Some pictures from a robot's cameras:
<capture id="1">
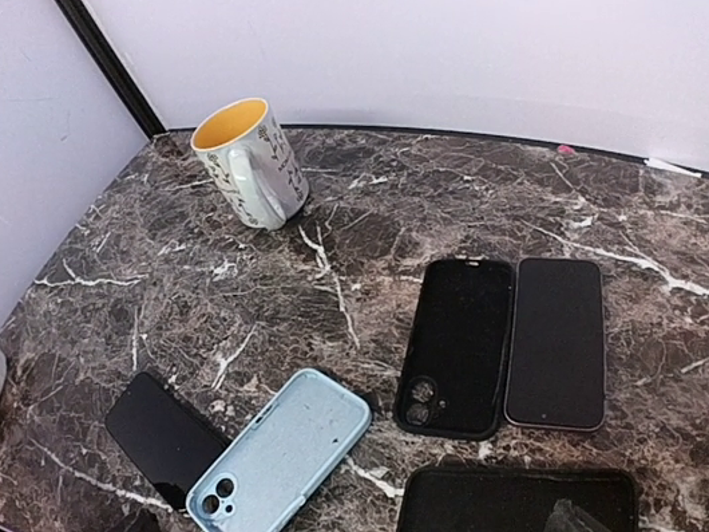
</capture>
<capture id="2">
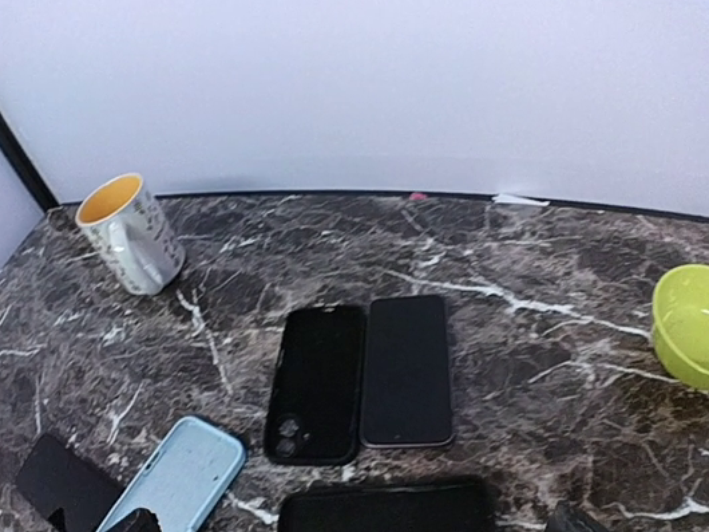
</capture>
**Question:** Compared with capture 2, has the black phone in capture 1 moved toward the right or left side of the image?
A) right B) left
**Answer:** A

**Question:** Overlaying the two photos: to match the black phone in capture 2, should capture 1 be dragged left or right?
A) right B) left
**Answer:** B

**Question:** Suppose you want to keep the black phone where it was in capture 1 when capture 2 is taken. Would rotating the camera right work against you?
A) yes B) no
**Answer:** A

